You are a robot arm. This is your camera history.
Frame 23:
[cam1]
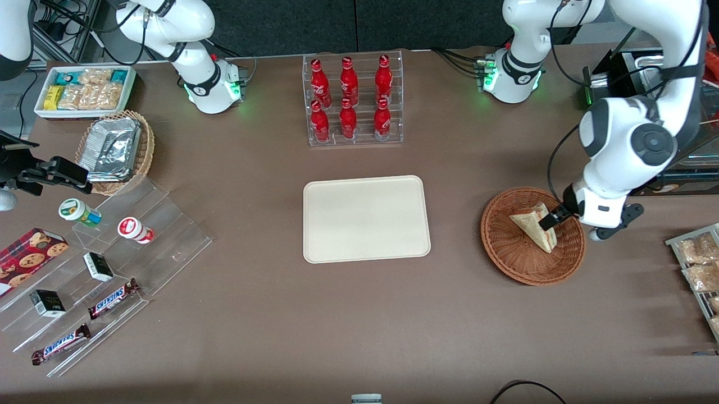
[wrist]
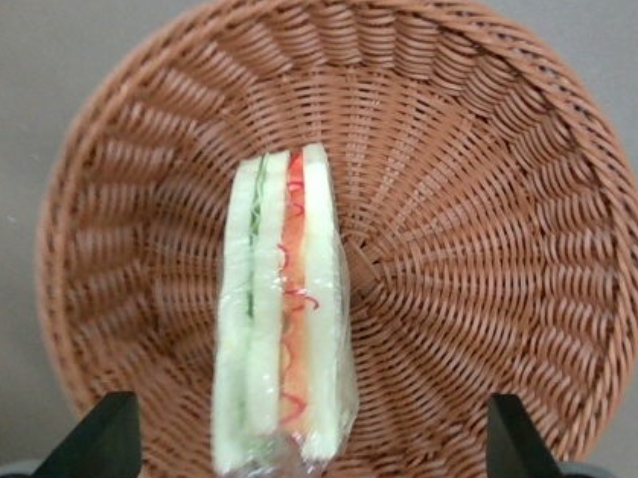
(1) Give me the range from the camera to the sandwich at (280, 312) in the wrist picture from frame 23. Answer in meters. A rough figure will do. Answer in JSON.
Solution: {"answer_m": 0.24}
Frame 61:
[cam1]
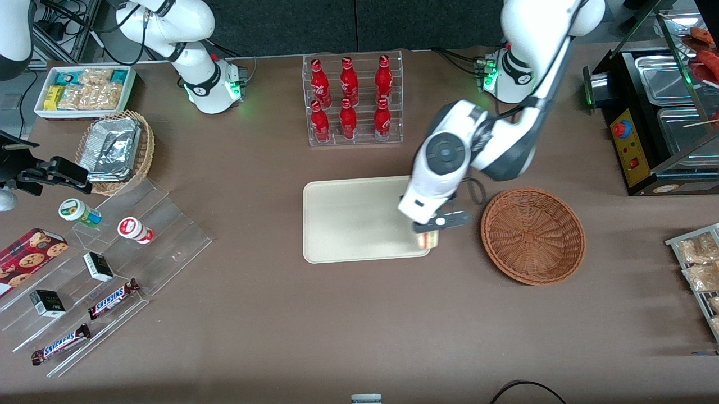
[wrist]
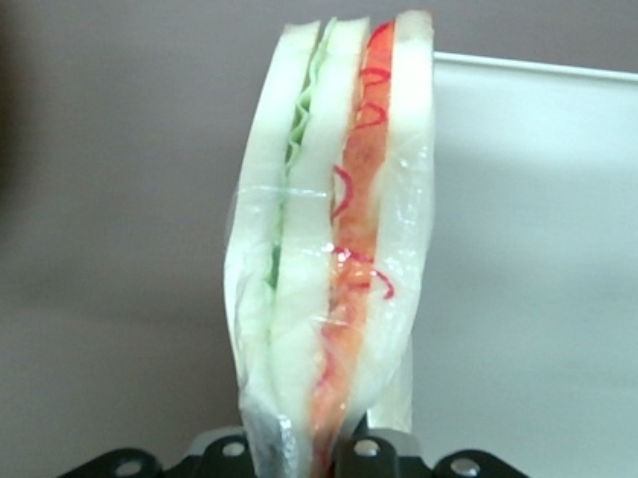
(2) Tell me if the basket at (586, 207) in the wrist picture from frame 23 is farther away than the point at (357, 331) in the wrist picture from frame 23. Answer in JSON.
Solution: {"answer": false}
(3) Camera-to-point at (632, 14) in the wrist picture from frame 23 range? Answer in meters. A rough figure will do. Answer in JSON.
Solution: {"answer_m": 0.30}
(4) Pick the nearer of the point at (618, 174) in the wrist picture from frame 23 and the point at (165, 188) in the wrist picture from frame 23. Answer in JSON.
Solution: {"answer": "point at (618, 174) in the wrist picture from frame 23"}
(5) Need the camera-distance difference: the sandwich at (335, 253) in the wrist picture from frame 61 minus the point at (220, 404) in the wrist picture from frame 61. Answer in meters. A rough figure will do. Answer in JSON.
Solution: {"answer_m": -0.24}
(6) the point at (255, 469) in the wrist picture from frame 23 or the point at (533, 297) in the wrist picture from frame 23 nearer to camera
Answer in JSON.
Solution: {"answer": "point at (255, 469) in the wrist picture from frame 23"}
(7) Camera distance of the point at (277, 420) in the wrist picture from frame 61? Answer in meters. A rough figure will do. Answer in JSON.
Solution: {"answer_m": 0.12}
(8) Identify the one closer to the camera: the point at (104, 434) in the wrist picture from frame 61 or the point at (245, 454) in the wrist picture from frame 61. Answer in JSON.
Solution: {"answer": "point at (245, 454) in the wrist picture from frame 61"}
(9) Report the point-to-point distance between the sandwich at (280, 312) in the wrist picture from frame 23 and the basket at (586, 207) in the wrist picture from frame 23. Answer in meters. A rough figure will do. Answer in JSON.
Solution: {"answer_m": 0.16}
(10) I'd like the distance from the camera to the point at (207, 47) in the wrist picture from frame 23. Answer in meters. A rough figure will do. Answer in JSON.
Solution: {"answer_m": 0.28}
